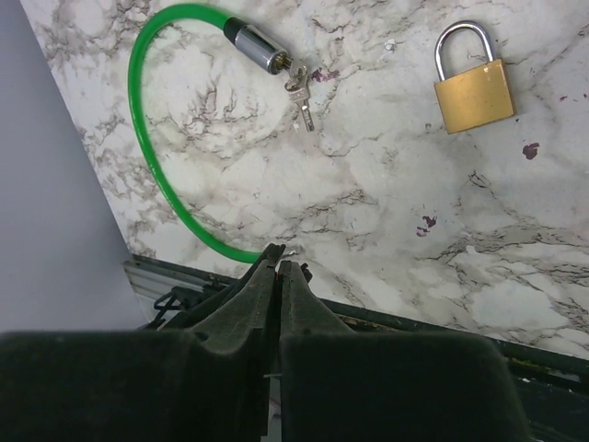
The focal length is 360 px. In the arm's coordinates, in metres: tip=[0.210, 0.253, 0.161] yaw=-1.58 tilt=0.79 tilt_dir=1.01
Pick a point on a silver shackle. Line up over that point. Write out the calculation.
Silver shackle: at (469, 25)
Where the gripper would land: (427, 173)
Gap right in the image ≈ 0.013 m
Gap up in the image ≈ 0.089 m
Image right, in the arm's axes = (cos(yaw), sin(yaw)) = (cos(-1.58), sin(-1.58)) = (-0.009, -1.000)
Image up, in the arm's axes = (-sin(yaw), cos(yaw)) = (1.000, -0.009)
Move = gap right × image right + gap up × image up = 0.013 × (-0.009, -1.000) + 0.089 × (1.000, -0.009) = (0.089, -0.014) m
Target = tip + move = (0.210, 0.253) + (0.089, -0.014) = (0.299, 0.239) m
Distance to move = √(0.089² + (-0.014)²) = 0.090 m
Lined up before moving (within 0.02 m)? 0.090 ≥ 0.02, so no
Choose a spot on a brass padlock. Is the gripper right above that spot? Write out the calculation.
Brass padlock: at (475, 97)
Where the gripper would land: (427, 173)
Gap right in the image ≈ 0.025 m
Gap up in the image ≈ 0.054 m
Image right, in the arm's axes = (cos(yaw), sin(yaw)) = (cos(-1.58), sin(-1.58)) = (-0.009, -1.000)
Image up, in the arm's axes = (-sin(yaw), cos(yaw)) = (1.000, -0.009)
Move = gap right × image right + gap up × image up = 0.025 × (-0.009, -1.000) + 0.054 × (1.000, -0.009) = (0.054, -0.025) m
Target = tip + move = (0.210, 0.253) + (0.054, -0.025) = (0.264, 0.228) m
Distance to move = √(0.054² + (-0.025)²) = 0.060 m
Lined up (within 0.02 m)? 0.060 ≥ 0.02, so no
